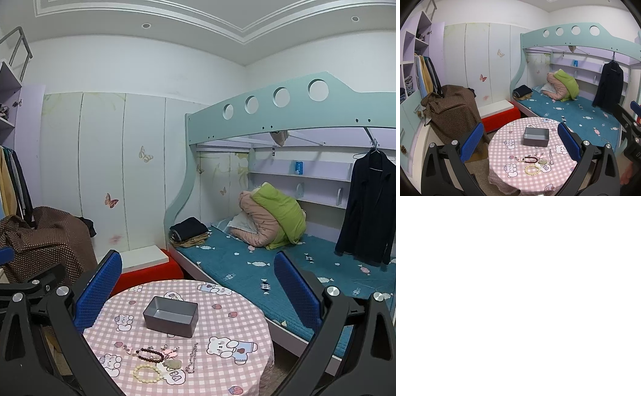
Q: Depth reading at the pale green pendant at pixel (542, 161)?
A) 0.80 m B) 1.17 m C) 0.54 m D) 0.37 m
A: D
Q: Give me the depth of the blue mattress at pixel (581, 111).
A) 1.21 m B) 0.68 m
A: A
Q: How far away does the surface at (565, 167) sit from the point where this was shot?
A) 0.16 m B) 0.22 m C) 0.11 m D) 0.32 m
A: D
